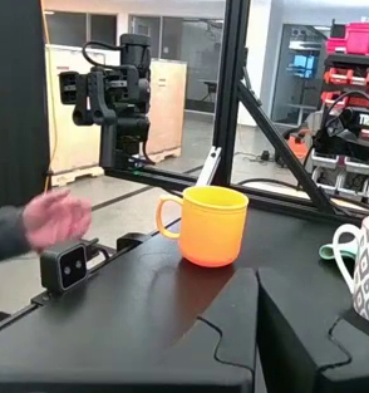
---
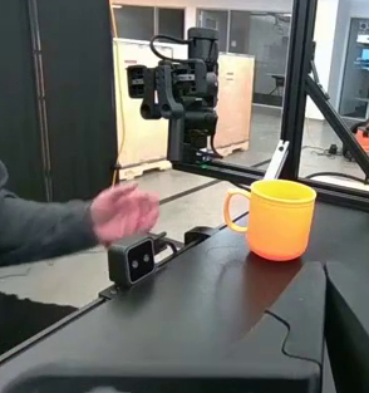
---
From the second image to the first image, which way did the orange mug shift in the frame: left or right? left
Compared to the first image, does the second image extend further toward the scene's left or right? left
